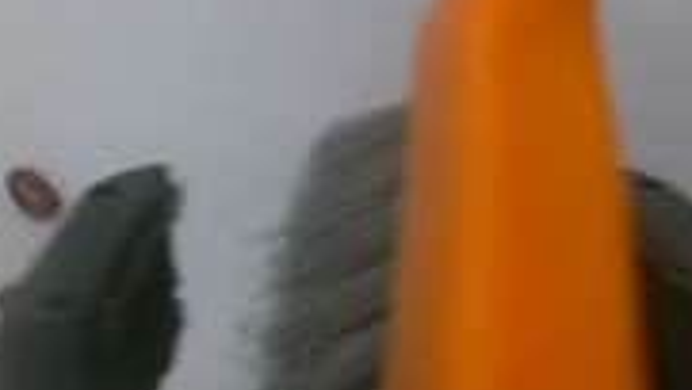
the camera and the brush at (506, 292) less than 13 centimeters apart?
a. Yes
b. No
a

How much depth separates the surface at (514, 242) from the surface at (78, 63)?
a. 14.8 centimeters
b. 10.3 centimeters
b

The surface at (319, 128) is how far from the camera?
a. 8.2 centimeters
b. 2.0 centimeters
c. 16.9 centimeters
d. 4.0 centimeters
c

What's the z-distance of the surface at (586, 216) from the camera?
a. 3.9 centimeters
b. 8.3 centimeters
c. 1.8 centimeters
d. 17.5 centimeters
b

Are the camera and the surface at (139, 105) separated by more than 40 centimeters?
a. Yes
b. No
b

